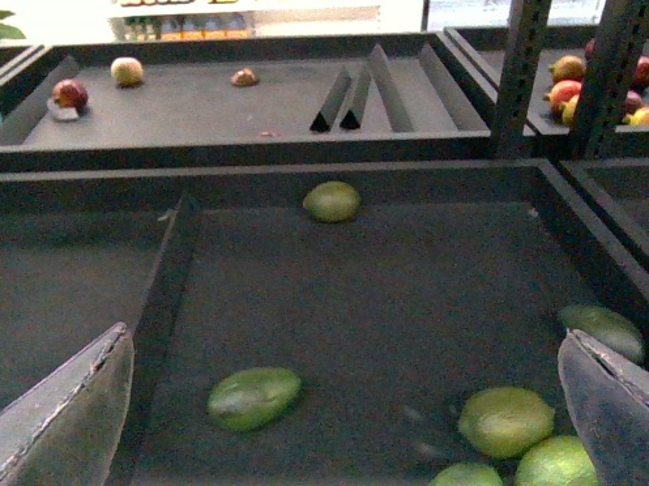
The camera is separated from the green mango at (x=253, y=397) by 52.9 cm.
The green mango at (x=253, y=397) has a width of 5.8 cm.
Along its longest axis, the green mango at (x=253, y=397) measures 9.7 cm.
